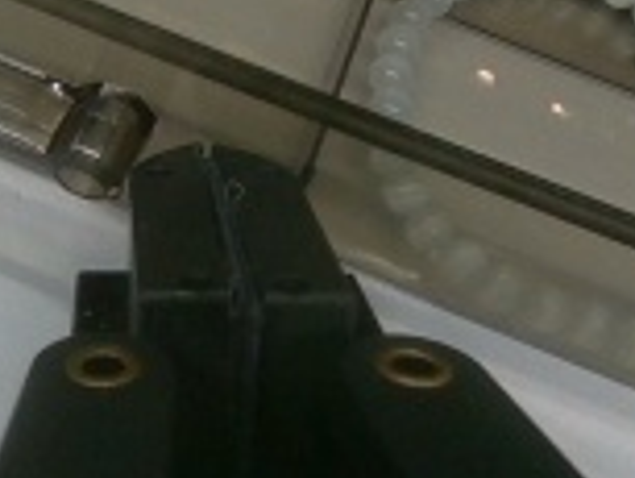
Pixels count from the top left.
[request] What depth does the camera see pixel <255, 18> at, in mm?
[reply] 137 millimetres from the camera.
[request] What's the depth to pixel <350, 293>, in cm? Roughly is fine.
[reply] About 7 centimetres.
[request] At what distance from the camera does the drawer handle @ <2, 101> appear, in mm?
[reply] Depth: 87 millimetres.
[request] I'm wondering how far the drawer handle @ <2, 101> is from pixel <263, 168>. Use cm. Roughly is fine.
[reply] About 3 centimetres.
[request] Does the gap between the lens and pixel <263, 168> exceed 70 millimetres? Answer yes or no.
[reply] Yes.
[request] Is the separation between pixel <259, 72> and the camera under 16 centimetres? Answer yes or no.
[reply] Yes.
